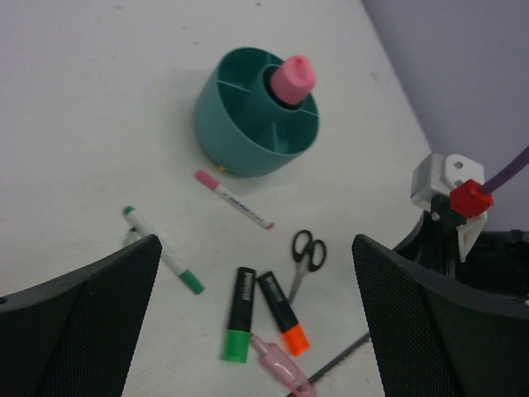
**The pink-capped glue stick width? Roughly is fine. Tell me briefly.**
Maybe 2 inches.

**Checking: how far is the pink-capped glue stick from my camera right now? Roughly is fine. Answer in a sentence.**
I'd estimate 13 inches.

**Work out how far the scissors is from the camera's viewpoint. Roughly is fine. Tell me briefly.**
Depth: 18 inches.

